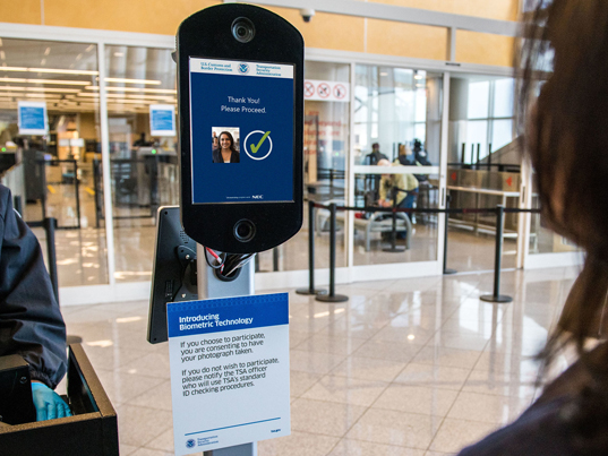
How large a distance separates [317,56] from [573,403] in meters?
5.95

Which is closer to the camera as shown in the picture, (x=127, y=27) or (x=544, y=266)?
(x=127, y=27)

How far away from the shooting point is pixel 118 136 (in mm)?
5791

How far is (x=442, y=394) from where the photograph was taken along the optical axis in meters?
3.44

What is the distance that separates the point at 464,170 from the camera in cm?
902

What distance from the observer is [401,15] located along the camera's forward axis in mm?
6315

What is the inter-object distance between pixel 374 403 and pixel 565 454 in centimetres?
301

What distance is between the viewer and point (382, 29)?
21.0 ft

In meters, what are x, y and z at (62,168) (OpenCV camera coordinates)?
(-2.47, -0.62, 6.16)

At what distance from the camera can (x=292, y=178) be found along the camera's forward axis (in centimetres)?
94

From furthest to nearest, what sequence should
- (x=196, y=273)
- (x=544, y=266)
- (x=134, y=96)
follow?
1. (x=544, y=266)
2. (x=134, y=96)
3. (x=196, y=273)

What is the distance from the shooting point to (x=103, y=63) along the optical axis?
553cm

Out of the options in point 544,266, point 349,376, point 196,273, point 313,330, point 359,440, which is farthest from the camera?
point 544,266

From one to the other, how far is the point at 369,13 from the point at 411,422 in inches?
181

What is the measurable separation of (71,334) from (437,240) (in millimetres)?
4185

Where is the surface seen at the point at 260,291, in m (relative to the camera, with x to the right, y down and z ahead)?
(-0.45, 0.67, 6.13)

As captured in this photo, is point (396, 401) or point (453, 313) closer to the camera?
point (396, 401)

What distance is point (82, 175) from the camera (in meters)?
6.16

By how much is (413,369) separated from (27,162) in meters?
4.60

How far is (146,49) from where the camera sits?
5.66 meters

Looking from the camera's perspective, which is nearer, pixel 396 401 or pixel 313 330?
pixel 396 401

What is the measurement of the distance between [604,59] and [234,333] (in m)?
0.72

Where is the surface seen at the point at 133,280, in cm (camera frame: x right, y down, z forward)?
(-173, 53, 603)
